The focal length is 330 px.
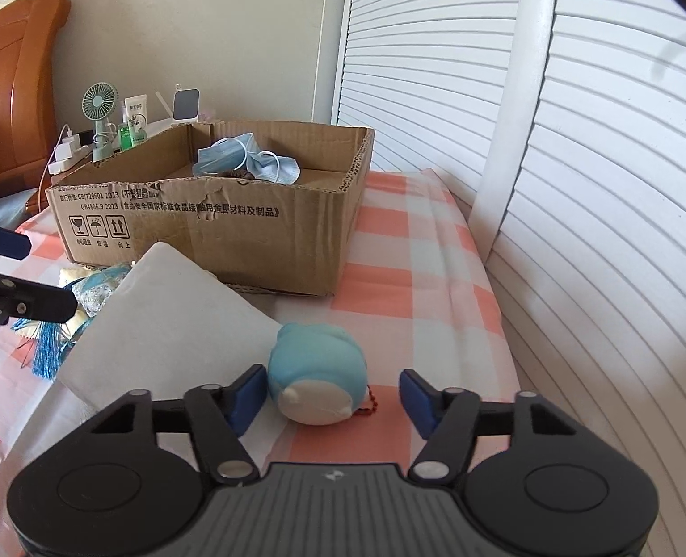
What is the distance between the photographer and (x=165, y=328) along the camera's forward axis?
0.142 meters

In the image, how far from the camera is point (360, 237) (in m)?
0.294

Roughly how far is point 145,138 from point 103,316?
0.697m

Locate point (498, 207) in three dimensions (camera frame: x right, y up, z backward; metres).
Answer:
(0.167, 0.077, -0.325)

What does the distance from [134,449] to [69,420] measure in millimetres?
127

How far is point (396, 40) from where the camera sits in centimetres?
53.6

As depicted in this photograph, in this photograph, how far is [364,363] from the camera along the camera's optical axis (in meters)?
0.141

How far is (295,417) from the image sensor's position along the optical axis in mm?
134

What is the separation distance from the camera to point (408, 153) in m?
0.573

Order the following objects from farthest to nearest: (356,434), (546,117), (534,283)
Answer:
(534,283), (546,117), (356,434)

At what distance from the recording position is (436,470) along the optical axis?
0.195 feet

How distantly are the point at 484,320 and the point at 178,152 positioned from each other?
40.4 centimetres

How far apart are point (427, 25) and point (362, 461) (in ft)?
1.995

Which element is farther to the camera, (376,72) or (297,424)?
(376,72)

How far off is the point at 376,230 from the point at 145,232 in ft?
0.650

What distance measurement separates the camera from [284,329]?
150 millimetres

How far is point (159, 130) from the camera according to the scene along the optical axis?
28.71 inches

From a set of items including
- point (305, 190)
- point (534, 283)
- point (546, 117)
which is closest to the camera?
point (305, 190)

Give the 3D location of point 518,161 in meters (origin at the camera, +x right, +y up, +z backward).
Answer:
(0.175, 0.118, -0.286)

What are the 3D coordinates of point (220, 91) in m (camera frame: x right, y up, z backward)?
(-0.363, 0.566, -0.840)

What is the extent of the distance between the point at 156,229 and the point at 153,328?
90 mm

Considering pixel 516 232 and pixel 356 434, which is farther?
pixel 516 232

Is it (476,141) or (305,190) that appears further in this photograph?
(476,141)
